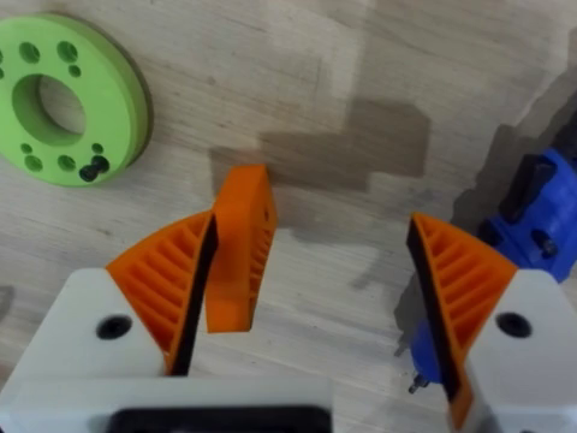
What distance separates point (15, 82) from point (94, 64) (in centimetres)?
4.4

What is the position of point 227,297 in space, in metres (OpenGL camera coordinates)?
(-0.029, -0.039, -0.212)

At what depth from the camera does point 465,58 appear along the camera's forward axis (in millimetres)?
207

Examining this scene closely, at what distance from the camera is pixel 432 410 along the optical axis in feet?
1.105

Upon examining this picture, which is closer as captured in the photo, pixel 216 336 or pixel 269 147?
pixel 269 147

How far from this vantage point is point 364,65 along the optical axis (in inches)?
8.44

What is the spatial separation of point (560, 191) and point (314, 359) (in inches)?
7.91

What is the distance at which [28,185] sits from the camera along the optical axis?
276mm

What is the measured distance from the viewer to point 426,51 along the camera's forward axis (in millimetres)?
208

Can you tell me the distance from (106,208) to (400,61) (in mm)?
194

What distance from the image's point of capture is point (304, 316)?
30.3cm

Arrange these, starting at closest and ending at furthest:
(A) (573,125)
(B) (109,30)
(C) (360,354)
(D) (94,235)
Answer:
(A) (573,125) → (B) (109,30) → (D) (94,235) → (C) (360,354)

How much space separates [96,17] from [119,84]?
0.037 metres

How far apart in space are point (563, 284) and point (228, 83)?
0.757ft

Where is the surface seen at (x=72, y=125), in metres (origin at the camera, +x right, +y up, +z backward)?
(-0.121, 0.051, -0.251)

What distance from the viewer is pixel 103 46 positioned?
21.6 centimetres

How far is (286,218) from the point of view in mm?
265

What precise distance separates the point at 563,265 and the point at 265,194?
15.5cm

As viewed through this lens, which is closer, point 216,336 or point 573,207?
point 573,207

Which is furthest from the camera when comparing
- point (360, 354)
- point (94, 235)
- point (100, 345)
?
point (360, 354)

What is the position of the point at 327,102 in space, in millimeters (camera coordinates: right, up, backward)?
(20, 59, -226)

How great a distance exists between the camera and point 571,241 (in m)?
0.206

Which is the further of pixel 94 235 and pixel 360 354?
pixel 360 354
